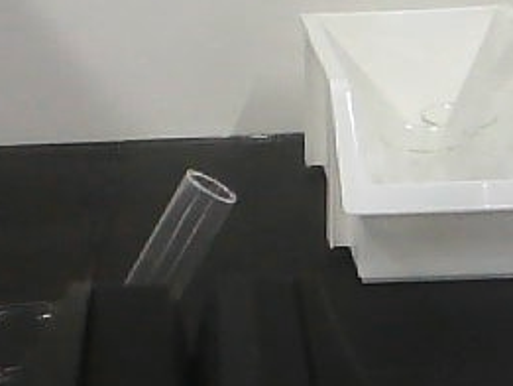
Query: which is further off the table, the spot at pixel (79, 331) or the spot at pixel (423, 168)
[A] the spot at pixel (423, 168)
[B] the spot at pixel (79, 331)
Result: B
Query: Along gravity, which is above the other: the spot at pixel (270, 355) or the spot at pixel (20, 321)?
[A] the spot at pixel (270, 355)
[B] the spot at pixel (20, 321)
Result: A
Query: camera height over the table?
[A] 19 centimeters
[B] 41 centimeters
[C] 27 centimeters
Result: C
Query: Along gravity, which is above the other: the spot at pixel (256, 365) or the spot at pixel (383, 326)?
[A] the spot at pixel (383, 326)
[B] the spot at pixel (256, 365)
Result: B
